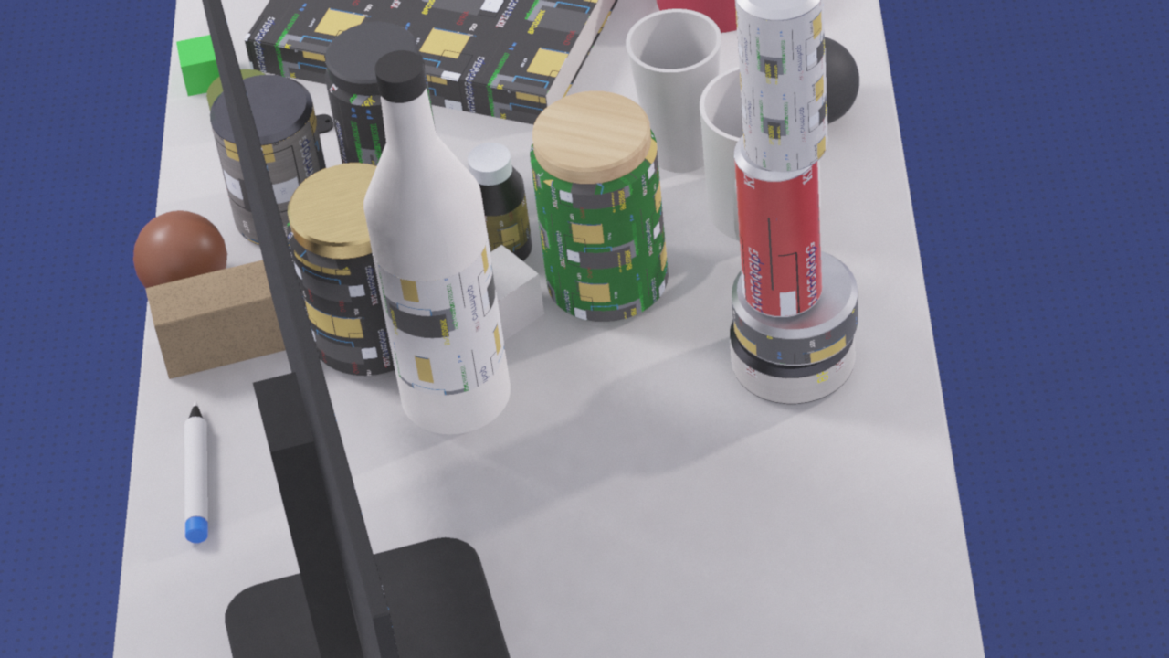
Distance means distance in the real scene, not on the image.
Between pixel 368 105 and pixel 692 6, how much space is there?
1.058 ft

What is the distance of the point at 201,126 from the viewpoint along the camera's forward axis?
2.205 meters

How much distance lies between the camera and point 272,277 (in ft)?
5.588

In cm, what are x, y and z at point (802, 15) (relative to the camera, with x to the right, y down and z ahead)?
(13.0, -18.7, 172.8)

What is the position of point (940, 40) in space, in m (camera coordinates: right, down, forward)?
(0.423, -0.343, 3.432)

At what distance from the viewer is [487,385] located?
194.8cm

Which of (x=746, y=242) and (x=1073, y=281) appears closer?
(x=746, y=242)

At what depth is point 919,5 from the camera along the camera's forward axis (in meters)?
3.479

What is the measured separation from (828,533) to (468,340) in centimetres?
26.8

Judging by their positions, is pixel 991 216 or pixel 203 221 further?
pixel 991 216

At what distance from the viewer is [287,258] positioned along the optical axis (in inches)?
57.66

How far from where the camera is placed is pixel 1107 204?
10.570 feet

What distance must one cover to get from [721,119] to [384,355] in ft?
0.989

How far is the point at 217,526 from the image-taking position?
192.9 cm

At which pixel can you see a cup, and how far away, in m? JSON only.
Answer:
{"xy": [674, 80], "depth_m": 2.047}

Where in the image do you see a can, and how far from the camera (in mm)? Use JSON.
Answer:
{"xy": [778, 237], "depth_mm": 1861}

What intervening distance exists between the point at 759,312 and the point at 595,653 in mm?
259

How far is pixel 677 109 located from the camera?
6.794 ft

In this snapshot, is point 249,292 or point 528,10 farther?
point 528,10
